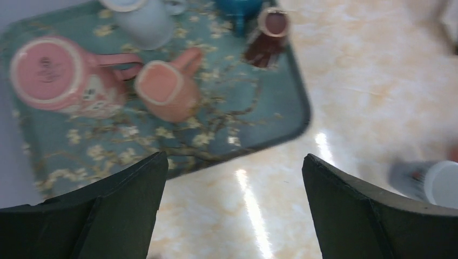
Say whether the arm needs to shift left or right to align with the big pink mug at <51, 72>. Tell me briefly.
=> Left!
Give the depth of the teal floral tray at <237, 121> relative to the camera. Answer in a sentence.
=> That's 383 mm.
The gripper must shift which way to line up with the smaller pink mug at <164, 89>, left or right? Tell me briefly.
=> Hmm, left.
If we only count the gripper's forward direction, how far is the smaller pink mug at <164, 89> from the fingertips? Tell me briefly.
=> Still 133 mm.
Which way must you shift to be aligned with the dark brown mug at <267, 34>: left or right? Tell me briefly.
=> Right, no doubt.
Does reaching the pale mug at <140, 19> mean moving the hand left or right? Answer in a sentence.
=> That's left.
Quick check: fingertips to the dark brown mug at <267, 34>, along the approach axis, how far? Tell me briefly.
=> Still 209 mm.
Quick one: depth of the pale mug at <140, 19>? Answer in a sentence.
=> The camera is 311 mm from the pale mug at <140, 19>.
